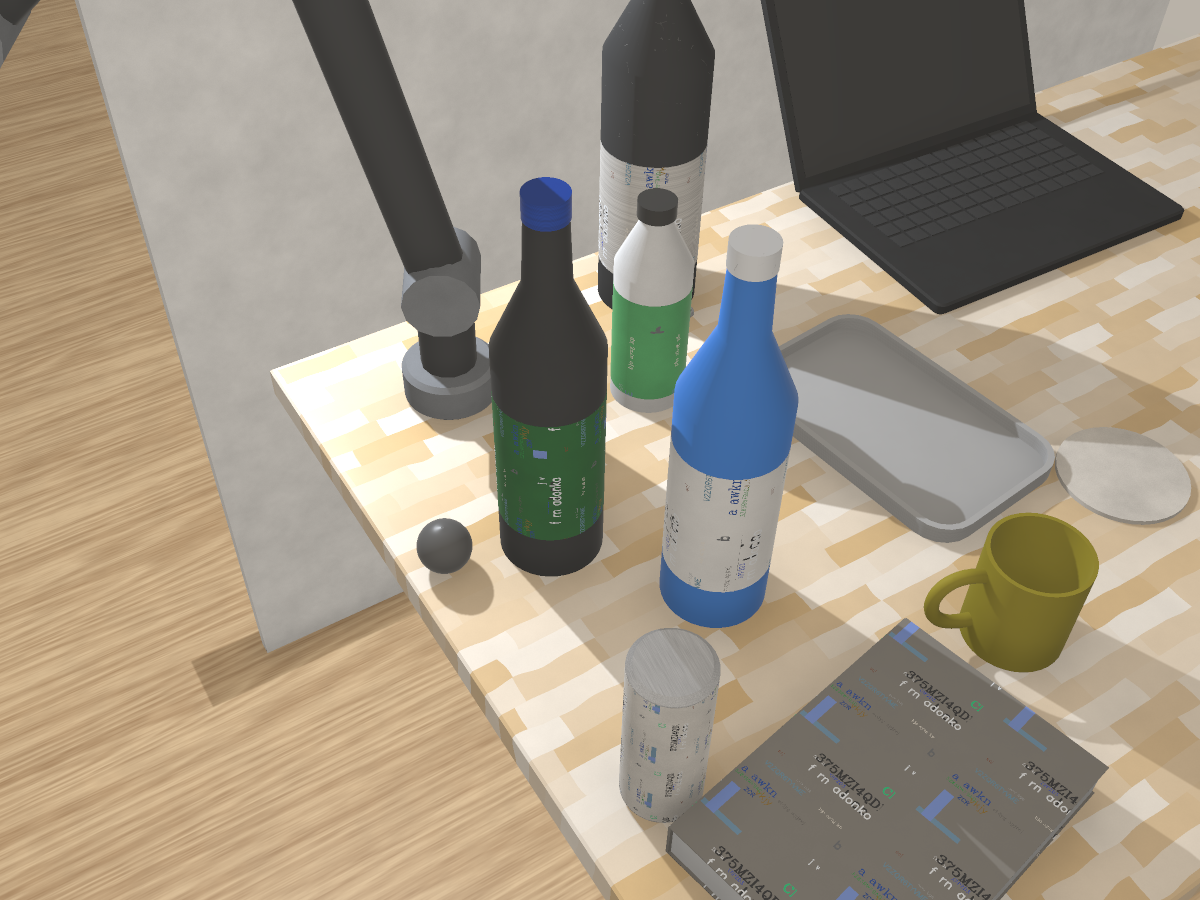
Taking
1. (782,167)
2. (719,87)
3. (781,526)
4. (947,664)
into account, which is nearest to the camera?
(947,664)

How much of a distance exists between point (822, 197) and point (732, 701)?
587 millimetres

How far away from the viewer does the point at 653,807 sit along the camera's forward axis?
75.7 centimetres

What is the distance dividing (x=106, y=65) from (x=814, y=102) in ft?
2.206

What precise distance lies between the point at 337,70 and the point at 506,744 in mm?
453

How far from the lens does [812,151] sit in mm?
1237

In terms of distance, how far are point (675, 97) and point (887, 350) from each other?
0.291 metres

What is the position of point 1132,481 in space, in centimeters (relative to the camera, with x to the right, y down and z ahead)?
(41.3, 2.4, 97.9)

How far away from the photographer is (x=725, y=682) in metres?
0.847

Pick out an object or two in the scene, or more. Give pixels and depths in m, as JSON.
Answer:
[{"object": "ball", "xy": [444, 546], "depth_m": 0.881}, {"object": "bottle", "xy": [651, 306], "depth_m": 0.952}]

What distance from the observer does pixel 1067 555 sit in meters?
0.852

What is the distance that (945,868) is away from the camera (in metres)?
0.723

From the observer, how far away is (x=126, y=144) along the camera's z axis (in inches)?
48.78

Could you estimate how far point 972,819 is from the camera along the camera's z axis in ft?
2.442

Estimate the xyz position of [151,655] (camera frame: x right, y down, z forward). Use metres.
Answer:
(-0.650, 0.298, 1.829)

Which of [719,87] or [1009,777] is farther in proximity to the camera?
[719,87]

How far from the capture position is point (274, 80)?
4.207 feet

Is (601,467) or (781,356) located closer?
(781,356)
